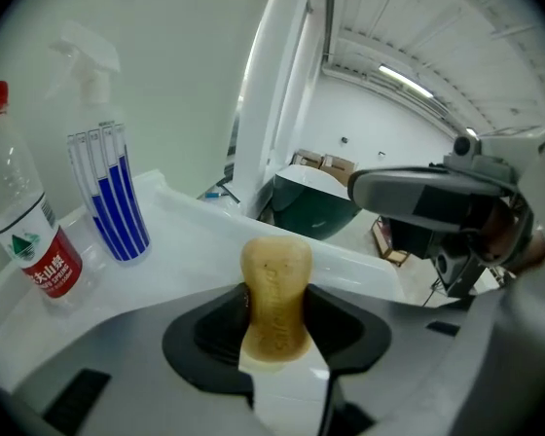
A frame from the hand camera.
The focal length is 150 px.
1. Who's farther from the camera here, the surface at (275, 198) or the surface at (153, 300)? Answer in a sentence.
In this photo, of the surface at (275, 198) and the surface at (153, 300), the more distant one is the surface at (275, 198).
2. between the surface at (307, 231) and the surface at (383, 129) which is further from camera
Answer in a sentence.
Between the surface at (307, 231) and the surface at (383, 129), the greater distance from the camera belongs to the surface at (383, 129).
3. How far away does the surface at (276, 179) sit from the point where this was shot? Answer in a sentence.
The depth at the surface at (276, 179) is 1.000m.
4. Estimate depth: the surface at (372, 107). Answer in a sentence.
The distance from the camera to the surface at (372, 107) comes out to 2.550m.
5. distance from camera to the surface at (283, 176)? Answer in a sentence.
The depth of the surface at (283, 176) is 0.945m.
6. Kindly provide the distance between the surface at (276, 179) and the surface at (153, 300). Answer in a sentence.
Taking depth into account, the surface at (276, 179) and the surface at (153, 300) are 0.959m apart.
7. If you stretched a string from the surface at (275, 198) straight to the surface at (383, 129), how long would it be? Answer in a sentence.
The surface at (383, 129) lies at a distance from the surface at (275, 198) of about 3.722m.
